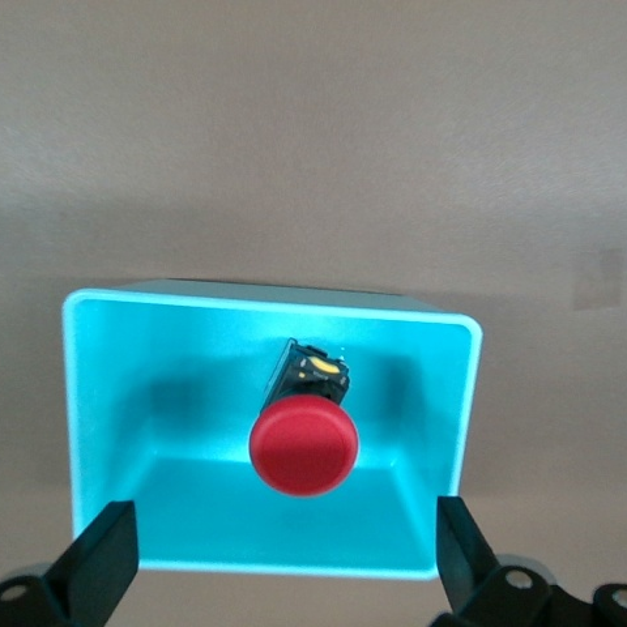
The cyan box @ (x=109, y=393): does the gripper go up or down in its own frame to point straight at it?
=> The gripper should go up.
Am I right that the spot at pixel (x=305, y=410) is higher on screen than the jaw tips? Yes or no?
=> Yes.
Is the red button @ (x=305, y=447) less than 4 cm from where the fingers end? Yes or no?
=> yes
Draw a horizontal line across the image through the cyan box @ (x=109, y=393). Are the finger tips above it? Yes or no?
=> No.
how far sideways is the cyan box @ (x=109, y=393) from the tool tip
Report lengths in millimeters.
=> Estimate: 75 mm to the left.
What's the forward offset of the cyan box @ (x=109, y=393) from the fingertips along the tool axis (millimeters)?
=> I'd say 42 mm.
